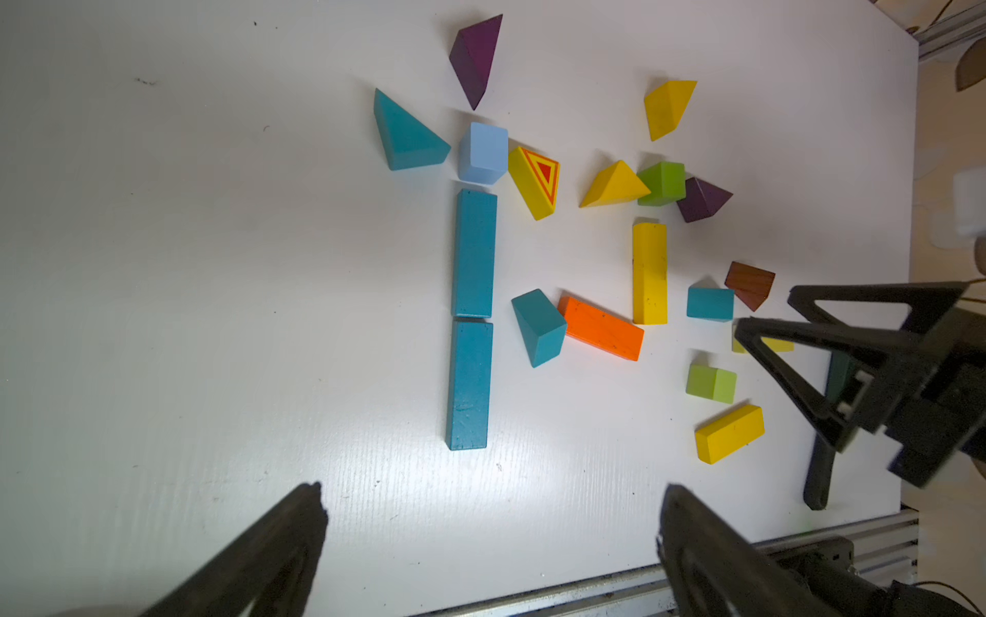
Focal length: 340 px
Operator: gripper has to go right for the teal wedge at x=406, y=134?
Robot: no
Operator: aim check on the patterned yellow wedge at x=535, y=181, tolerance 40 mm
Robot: no
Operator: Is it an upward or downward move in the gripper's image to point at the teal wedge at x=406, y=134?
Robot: Up, as the camera sees it.
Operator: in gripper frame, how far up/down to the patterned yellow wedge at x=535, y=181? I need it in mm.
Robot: Move 49 mm up.
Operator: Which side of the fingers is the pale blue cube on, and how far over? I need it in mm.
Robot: I'd say 6 mm left.
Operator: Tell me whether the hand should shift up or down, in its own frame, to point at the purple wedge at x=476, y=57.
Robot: Shift up.
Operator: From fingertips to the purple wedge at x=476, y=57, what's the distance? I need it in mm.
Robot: That's about 265 mm.
